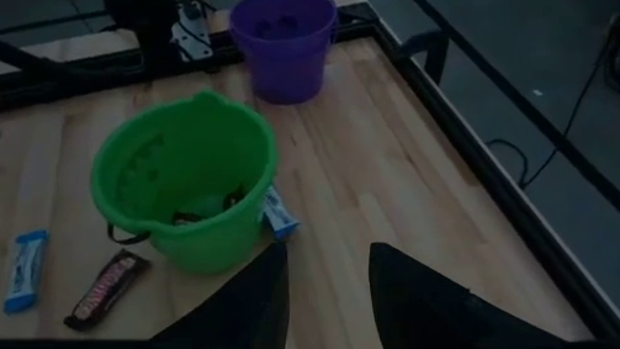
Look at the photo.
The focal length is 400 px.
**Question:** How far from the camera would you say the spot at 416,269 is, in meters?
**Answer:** 0.086 m

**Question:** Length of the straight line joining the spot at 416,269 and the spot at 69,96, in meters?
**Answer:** 0.692 m

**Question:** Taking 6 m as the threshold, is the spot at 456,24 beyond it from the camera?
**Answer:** no

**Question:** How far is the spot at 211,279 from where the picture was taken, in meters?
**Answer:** 0.423 m

